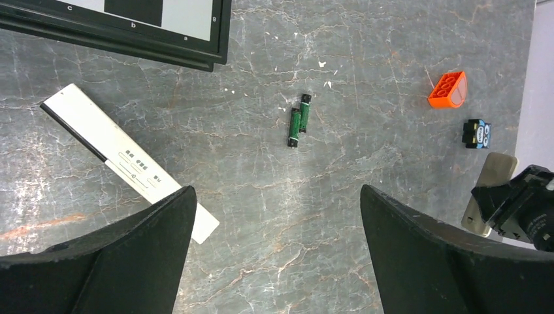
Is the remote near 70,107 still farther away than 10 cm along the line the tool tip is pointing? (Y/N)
N
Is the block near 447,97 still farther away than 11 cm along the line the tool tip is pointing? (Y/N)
Y
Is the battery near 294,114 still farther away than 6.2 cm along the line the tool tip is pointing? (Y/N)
Y
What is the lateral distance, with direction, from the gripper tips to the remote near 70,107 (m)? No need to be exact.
0.14 m to the left.
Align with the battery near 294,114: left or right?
Right, no doubt.
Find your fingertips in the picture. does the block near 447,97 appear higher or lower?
The block near 447,97 is higher in the picture.
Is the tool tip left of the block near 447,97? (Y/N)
Y
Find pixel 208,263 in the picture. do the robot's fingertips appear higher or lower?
The robot's fingertips are higher in the picture.
